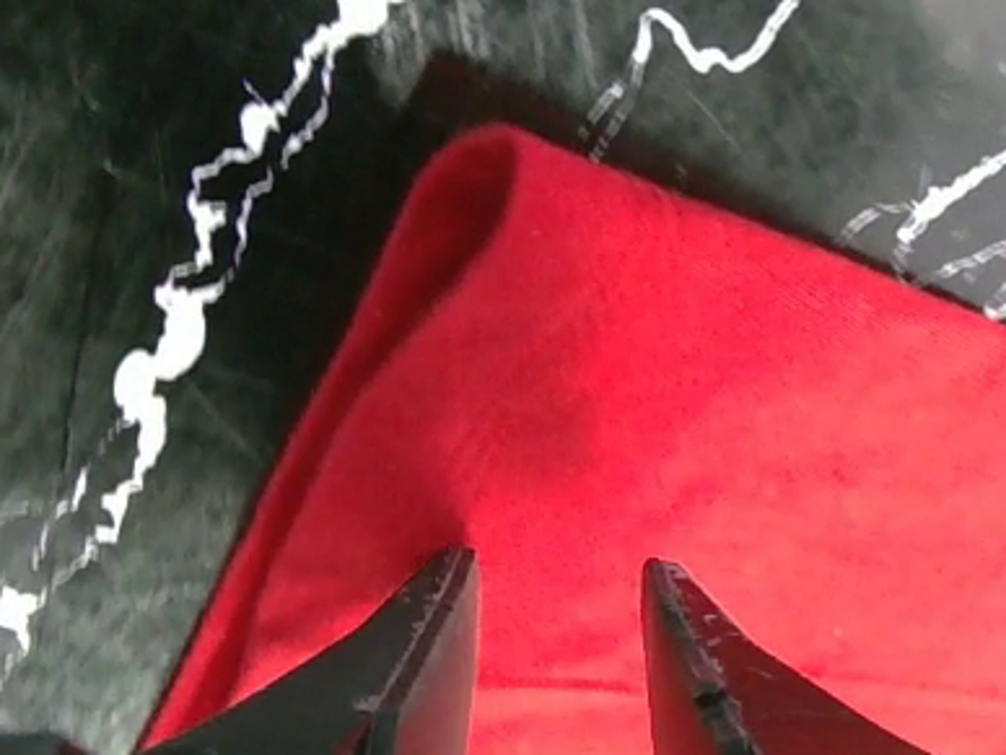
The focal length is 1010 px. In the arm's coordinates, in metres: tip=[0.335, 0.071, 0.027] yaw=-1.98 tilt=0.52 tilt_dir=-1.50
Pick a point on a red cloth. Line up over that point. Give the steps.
Red cloth: pixel (595, 374)
Where the gripper would land: (523, 527)
Gap right in the image ~ 0.011 m
Gap up in the image ~ 0.024 m
Image right, in the arm's axes = (cos(yaw), sin(yaw)) = (cos(-1.98), sin(-1.98)) = (-0.398, -0.917)
Image up, in the arm's axes = (-sin(yaw), cos(yaw)) = (0.917, -0.398)
Move = gap right * image right + gap up * image up = 0.011 * (-0.398, -0.917) + 0.024 * (0.917, -0.398) = (0.018, -0.020) m
Target = tip + move = (0.335, 0.071) + (0.018, -0.020) = (0.353, 0.051) m
Distance to move = sqrt(0.018**2 + (-0.020)**2) = 0.027 m
Lined up before moving (within 0.02 m)? 0.027 >= 0.02, so no
